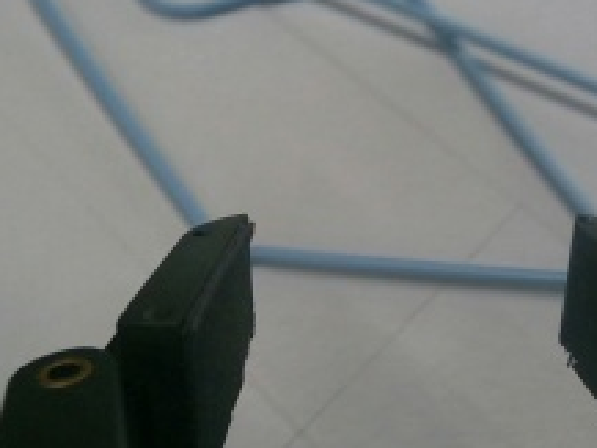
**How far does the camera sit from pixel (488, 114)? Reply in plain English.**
Along the camera's viewing axis, pixel (488, 114) is 19.1 cm out.

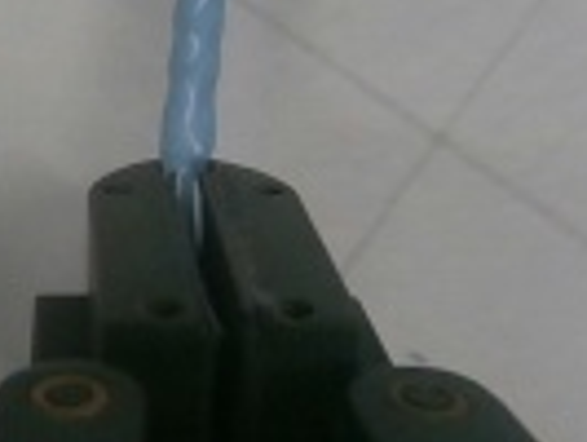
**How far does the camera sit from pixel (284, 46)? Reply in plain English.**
Along the camera's viewing axis, pixel (284, 46) is 12.9 cm out.

